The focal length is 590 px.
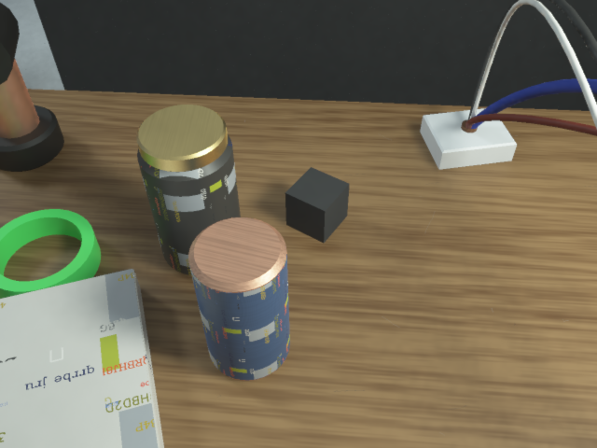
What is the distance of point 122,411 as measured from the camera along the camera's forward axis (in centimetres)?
41.6

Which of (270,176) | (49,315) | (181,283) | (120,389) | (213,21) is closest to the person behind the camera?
(120,389)

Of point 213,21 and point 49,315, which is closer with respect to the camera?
point 49,315

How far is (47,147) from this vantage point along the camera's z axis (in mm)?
629

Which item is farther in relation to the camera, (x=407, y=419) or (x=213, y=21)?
(x=213, y=21)

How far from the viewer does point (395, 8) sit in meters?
0.929

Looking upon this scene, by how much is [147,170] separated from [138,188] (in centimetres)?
17.2

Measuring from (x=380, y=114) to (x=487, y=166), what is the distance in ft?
0.467

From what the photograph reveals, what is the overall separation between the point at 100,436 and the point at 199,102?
0.431 m

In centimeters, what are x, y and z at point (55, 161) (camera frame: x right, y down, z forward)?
(-26.6, -6.9, 64.6)

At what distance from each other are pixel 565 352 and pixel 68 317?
1.314 ft

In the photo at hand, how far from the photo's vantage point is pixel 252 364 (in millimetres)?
441

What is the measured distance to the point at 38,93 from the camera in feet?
2.410

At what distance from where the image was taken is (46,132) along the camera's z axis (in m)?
0.626

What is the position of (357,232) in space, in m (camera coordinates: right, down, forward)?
(0.057, 0.009, 0.569)

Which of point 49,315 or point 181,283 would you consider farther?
point 181,283

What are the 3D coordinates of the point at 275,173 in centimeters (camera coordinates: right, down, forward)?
(-2.4, -5.4, 62.9)

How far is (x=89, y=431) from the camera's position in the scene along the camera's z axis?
40.6 cm

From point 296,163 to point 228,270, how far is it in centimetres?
27.8

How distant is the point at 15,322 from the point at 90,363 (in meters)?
0.078

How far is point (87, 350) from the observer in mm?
450

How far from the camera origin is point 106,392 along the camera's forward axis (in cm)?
42.6

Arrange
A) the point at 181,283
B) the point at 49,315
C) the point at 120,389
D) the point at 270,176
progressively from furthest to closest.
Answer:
1. the point at 270,176
2. the point at 181,283
3. the point at 49,315
4. the point at 120,389
